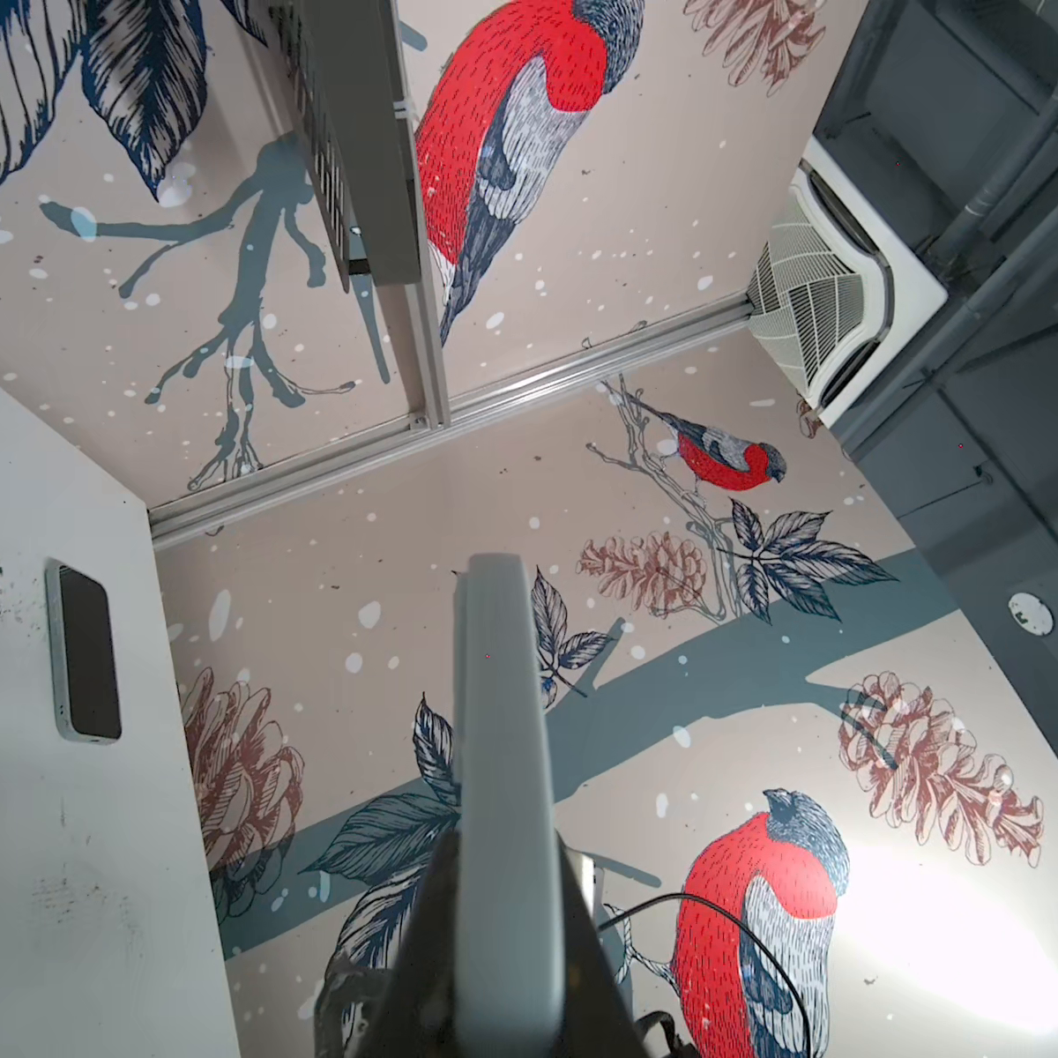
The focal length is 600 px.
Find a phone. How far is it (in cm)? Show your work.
Location: (82, 648)
Edges: (74, 569), (90, 740)
Apparent span = √((90 − 74)² + (740 − 569)²) = 172 px
Actual span ≈ 14.8 cm
Depth = focal length × actual span / apparent span = 600 × 14.8 / 172 = 51.6 cm
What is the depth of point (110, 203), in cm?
49.1
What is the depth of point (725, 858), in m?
0.667
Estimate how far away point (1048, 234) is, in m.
1.613
